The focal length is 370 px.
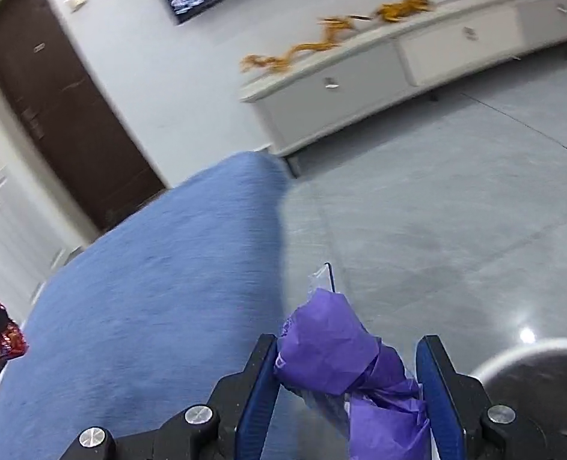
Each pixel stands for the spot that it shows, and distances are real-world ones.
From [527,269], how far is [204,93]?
150.4 centimetres

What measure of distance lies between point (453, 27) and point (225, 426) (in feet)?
5.35

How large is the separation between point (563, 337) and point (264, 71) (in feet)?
5.03

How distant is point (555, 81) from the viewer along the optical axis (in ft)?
3.96

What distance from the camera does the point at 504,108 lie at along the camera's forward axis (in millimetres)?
1226

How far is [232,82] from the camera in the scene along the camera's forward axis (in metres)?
1.61

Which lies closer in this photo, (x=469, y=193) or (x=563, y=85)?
(x=469, y=193)

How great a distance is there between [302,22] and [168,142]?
0.85 m

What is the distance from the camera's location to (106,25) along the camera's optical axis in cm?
139.9

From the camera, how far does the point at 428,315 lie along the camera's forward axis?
2.432 ft

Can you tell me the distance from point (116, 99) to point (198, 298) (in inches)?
64.47

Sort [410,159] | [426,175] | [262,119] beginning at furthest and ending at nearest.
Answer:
[262,119] > [410,159] > [426,175]

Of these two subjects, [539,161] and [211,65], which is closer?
[539,161]

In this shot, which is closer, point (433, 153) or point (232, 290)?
point (232, 290)

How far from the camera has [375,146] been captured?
4.761ft

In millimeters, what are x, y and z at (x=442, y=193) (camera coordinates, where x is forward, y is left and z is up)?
(1027, -468, 113)

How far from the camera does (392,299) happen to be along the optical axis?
0.82 meters

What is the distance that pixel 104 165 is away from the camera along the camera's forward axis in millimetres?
2387

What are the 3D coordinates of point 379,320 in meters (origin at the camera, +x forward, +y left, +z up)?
(0.801, -0.215, -0.205)

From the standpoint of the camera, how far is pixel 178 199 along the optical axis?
22.81 inches

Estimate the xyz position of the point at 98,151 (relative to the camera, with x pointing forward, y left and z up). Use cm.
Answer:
(233.0, 131.7, 55.6)

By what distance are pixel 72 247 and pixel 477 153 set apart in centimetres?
264.8

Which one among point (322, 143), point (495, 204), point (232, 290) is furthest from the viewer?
point (322, 143)
